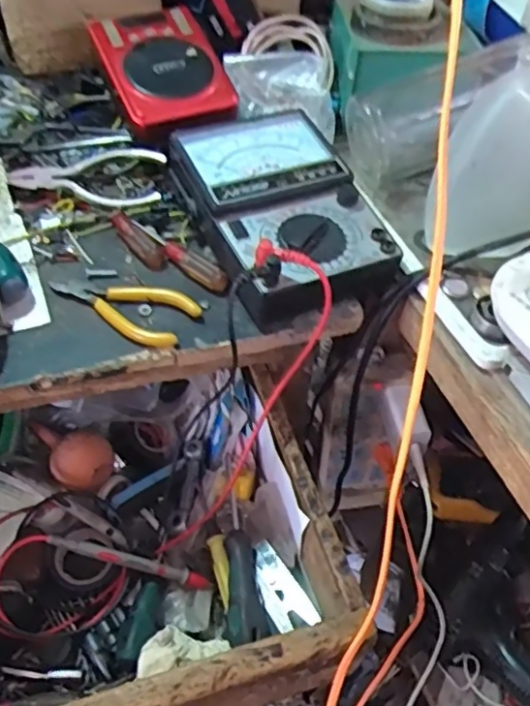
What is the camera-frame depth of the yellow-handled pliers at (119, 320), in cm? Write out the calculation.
Edges: (55, 292), (197, 303)
Physical span across the line of sight ≈ 9.8 cm
Span in pixels = sqrt((197 - 55)^2 + (303 - 292)^2) = 142 px
Focal length ≈ 610 px
Distance = focal length * physical span / span in pixels = 610 * 9.8 / 142 = 42.1 cm
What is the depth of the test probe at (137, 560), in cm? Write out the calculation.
Edges: (47, 536), (210, 586)
Physical span across the line of sight ≈ 12.9 cm
Span in pixels = sqrt((210 - 47)^2 + (586 - 536)^2) = 170 px
Distance = focal length * physical span / span in pixels = 610 * 12.9 / 170 = 46.3 cm
